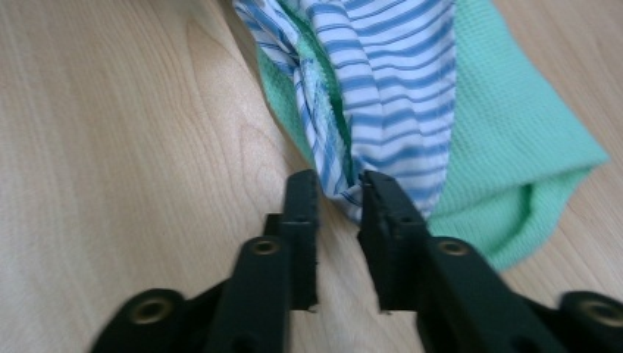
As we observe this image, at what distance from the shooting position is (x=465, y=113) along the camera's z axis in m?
0.134

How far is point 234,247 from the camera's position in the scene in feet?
0.394

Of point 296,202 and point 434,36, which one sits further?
point 434,36

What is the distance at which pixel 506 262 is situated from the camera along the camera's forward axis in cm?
13.6

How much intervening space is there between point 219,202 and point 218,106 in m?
0.041

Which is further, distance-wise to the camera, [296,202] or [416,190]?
[416,190]

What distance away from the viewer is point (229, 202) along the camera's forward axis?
4.90 inches

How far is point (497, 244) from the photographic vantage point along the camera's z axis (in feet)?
0.453

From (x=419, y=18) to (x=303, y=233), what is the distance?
0.121m

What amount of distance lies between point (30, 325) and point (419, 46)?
17.8 cm

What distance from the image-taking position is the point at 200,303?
0.205 feet

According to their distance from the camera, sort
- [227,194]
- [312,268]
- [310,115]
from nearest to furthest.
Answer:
[312,268] → [310,115] → [227,194]

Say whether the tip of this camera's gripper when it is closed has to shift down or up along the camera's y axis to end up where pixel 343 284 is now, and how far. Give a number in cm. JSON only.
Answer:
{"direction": "down", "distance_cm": 3.6}

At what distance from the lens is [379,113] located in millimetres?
98

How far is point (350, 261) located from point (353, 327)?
24mm

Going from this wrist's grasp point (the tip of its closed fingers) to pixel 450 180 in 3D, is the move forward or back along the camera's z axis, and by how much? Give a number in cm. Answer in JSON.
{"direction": "forward", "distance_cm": 2.1}

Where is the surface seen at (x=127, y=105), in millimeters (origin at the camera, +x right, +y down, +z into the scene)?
(-74, -28, 127)

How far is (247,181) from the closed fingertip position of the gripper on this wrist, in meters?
0.038

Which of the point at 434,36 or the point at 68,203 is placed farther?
the point at 434,36

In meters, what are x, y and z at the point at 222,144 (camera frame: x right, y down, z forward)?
(-0.036, -0.013, 0.131)

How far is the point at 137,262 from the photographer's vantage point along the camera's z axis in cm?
11.2

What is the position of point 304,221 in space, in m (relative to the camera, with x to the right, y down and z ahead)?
(-0.001, 0.011, 0.075)

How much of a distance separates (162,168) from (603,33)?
0.272m

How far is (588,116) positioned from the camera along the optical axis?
0.590 feet

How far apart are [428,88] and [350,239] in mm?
68

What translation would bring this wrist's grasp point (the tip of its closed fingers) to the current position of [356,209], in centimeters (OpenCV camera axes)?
(0.6, 0.4, -0.9)

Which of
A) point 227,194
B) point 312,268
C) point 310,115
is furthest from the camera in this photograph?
point 227,194
